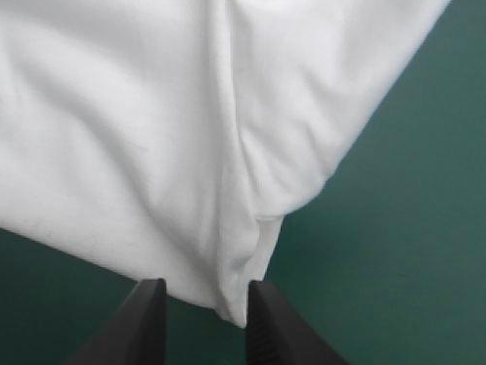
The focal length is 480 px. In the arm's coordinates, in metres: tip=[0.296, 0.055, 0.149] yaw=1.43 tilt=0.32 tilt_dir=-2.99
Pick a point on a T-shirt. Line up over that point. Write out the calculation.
T-shirt: at (83, 122)
Spot straight below the gripper: (219, 259)
Offset right in the picture ≈ -0.055 m
Offset up in the picture ≈ 0.052 m
Picture right, in the arm's axes = (cos(yaw), sin(yaw)) = (cos(1.43), sin(1.43)) = (0.140, 0.990)
Picture up, in the arm's axes = (-sin(yaw), cos(yaw)) = (-0.990, 0.140)
Move = offset right * picture right + offset up * picture up = -0.055 * (0.140, 0.990) + 0.052 * (-0.990, 0.140) = (-0.059, -0.047) m
New position = tip + move = (0.296, 0.055) + (-0.059, -0.047) = (0.237, 0.008) m
Distance to move = sqrt((-0.059)^2 + (-0.047)^2) = 0.075 m
Lined up already (within 0.02 m)? 0.075 >= 0.02, so no
